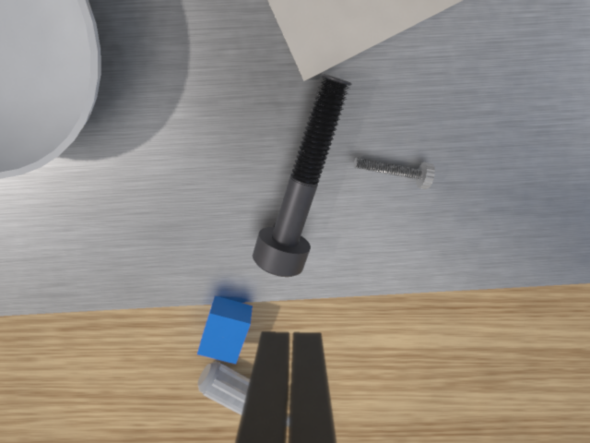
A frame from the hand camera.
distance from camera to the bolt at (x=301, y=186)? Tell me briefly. The z-distance from the camera to the bolt at (x=301, y=186) is 21.1 centimetres.
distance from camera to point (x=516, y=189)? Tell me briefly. The z-distance from the camera to point (x=516, y=189) is 24.0 centimetres.
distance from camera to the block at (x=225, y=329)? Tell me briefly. The z-distance from the camera to the block at (x=225, y=329) is 25.0 centimetres.
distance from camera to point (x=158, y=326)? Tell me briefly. The z-distance from the camera to point (x=158, y=326) is 27.2 centimetres.
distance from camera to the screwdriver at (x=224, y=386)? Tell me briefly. The z-distance from the camera to the screwdriver at (x=224, y=386) is 26.8 centimetres.
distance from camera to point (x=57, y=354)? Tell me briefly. The z-distance from the camera to point (x=57, y=354) is 27.9 centimetres.
